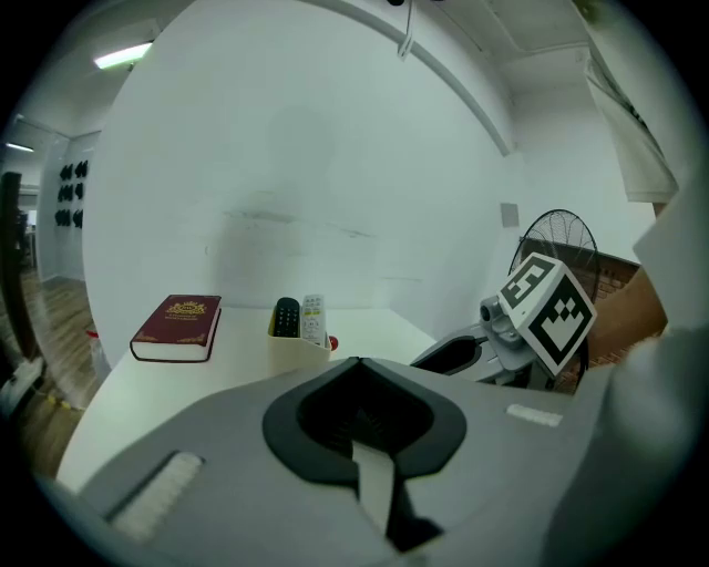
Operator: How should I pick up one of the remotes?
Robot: Grip it by its exposed upper end and lift it straight up out of the holder.
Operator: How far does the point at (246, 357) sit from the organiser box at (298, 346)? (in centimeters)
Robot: 15.2
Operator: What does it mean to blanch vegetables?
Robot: Boil briefly, then cool in ice water
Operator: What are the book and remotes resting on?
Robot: A white table
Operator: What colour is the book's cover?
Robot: The book's cover is dark red.
